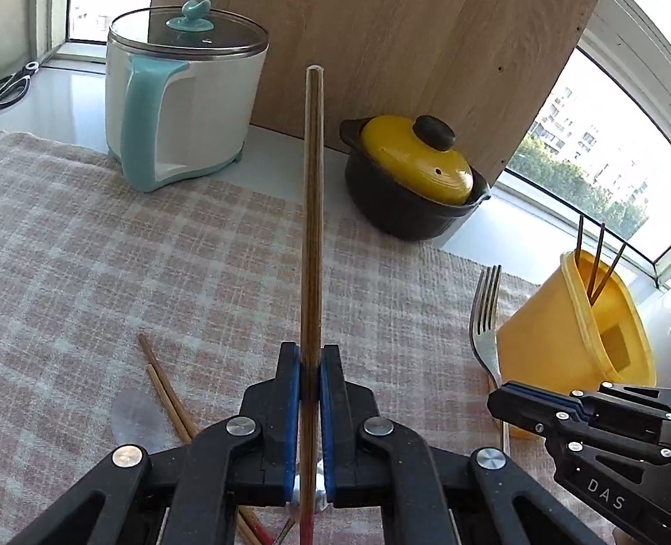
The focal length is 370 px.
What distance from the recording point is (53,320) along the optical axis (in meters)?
0.220

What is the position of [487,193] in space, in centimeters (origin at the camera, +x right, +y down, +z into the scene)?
(19.0, -9.6, 42.1)

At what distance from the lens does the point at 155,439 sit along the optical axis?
207 mm

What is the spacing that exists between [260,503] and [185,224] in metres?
0.300

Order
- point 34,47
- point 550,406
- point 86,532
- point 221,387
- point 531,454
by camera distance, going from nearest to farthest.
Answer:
1. point 86,532
2. point 550,406
3. point 221,387
4. point 531,454
5. point 34,47

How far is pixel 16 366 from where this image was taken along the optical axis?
185 millimetres

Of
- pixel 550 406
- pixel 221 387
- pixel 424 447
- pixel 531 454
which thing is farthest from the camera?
pixel 531 454

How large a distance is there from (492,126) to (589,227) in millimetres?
435

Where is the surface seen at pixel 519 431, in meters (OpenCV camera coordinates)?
(0.178, 0.151, 0.294)

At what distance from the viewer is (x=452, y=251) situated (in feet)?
1.470

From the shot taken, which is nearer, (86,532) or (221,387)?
(86,532)

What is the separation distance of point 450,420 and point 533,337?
0.344 ft

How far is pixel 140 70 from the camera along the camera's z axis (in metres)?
0.226

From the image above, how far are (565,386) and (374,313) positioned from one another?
0.187 meters

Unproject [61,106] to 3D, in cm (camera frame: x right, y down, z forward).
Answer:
(-37.7, -23.1, 36.3)

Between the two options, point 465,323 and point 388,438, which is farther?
point 465,323

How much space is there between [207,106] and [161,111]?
0.046 m

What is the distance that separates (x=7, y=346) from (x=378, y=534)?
0.313 m

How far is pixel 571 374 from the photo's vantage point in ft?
0.764

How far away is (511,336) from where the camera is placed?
0.326 m

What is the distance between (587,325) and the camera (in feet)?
0.742

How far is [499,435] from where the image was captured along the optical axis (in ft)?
1.000
